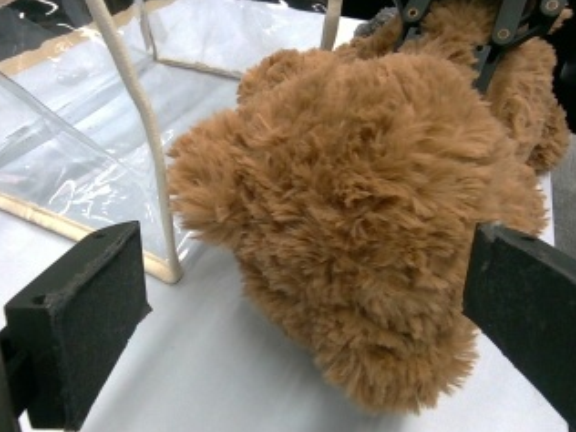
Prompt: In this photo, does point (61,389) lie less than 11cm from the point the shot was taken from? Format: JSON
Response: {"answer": true}

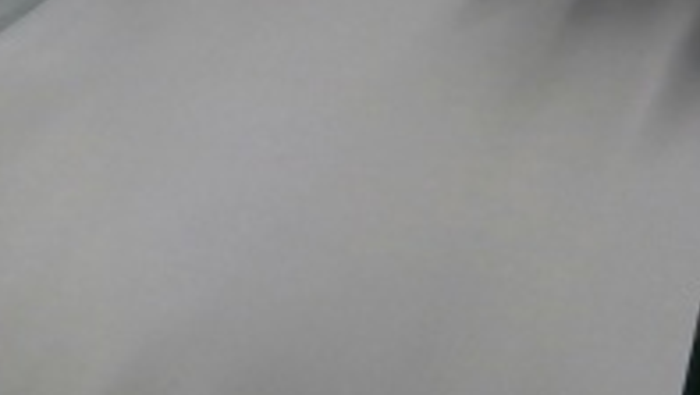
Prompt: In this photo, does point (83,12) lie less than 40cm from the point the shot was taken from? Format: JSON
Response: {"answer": true}

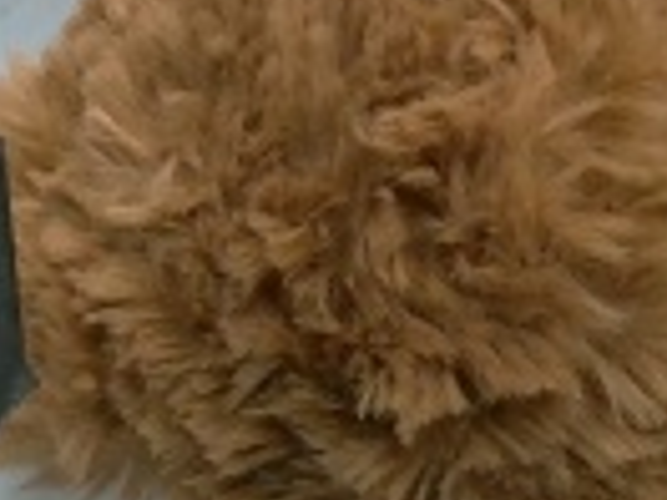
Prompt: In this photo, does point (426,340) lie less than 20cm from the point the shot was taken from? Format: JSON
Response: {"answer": true}

